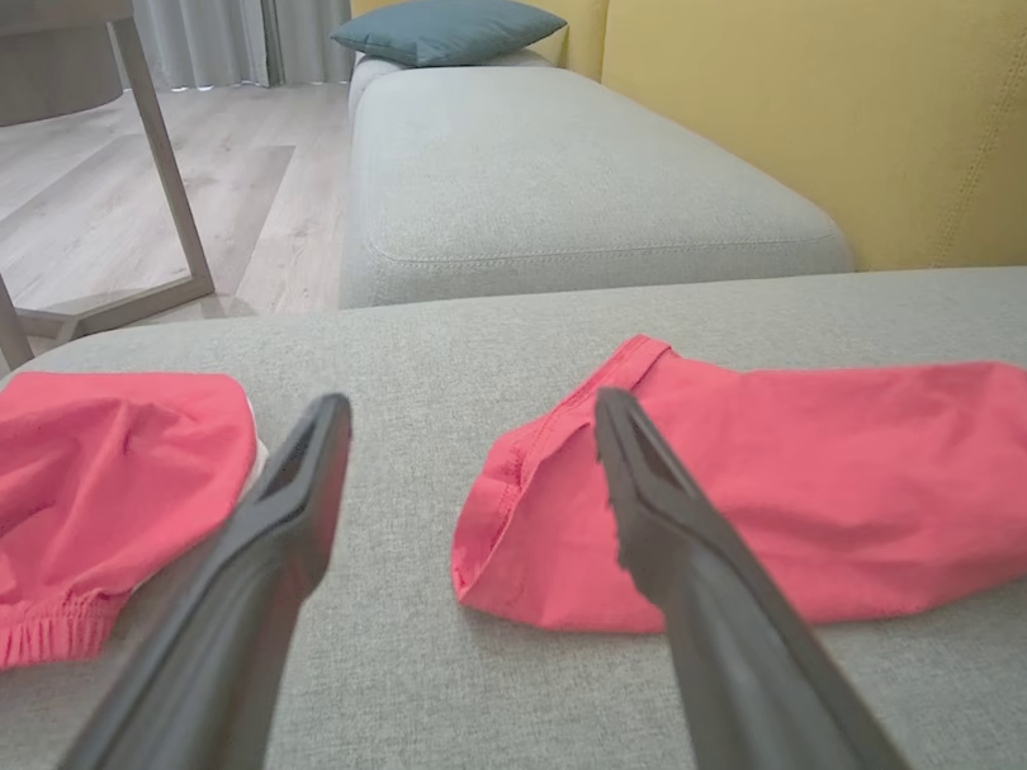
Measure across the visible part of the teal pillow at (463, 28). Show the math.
Physical size ≈ 63.0 cm
Endpoints: (337, 42), (560, 18)
Size in the image = sqrt((560 - 337)^2 + (42 - 18)^2) = 224 px
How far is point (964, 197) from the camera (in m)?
0.607
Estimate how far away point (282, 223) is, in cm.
161.7
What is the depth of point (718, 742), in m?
0.062
